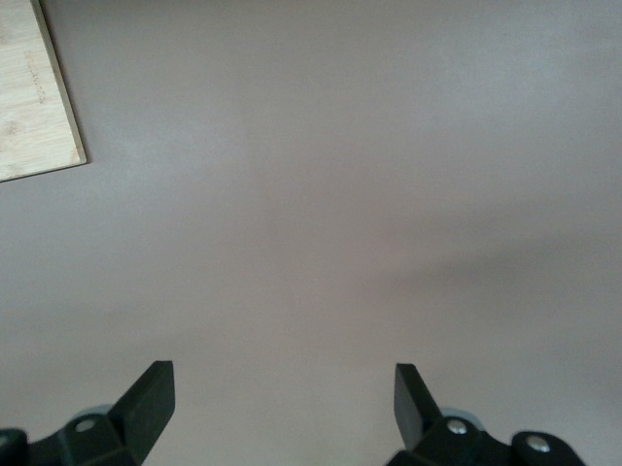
What's the camera depth reading for point [222, 315] (centimeters)? -> Depth: 58.6 cm.
Which is closer: point [415, 384], point [11, 285]? -> That's point [415, 384].
As seen in the photo, which lies farther from the camera: point [182, 51] or point [287, 410]? -> Looks like point [287, 410].
How far does point [555, 356] lie from the point of view of this shot (centimeters)? -> Close to 59.8 cm.
Give me the range from the camera to point [606, 116]. Give it in centimeters. -> Looks like 53.4 cm.
Q: distance between point [11, 285] and point [555, 356] (centimeters)? -> ~86.5 cm
